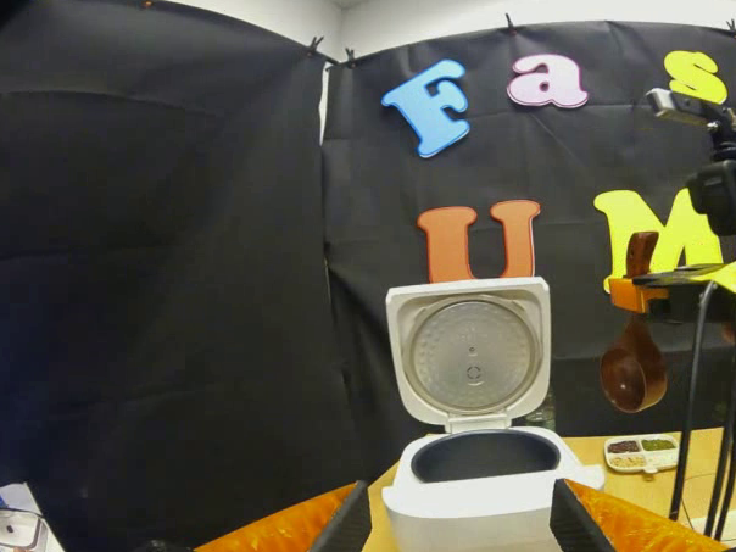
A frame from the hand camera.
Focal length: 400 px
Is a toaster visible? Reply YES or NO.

NO

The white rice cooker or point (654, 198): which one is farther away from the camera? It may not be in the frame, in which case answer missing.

point (654, 198)

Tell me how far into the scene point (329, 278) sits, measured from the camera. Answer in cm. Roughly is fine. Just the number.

110

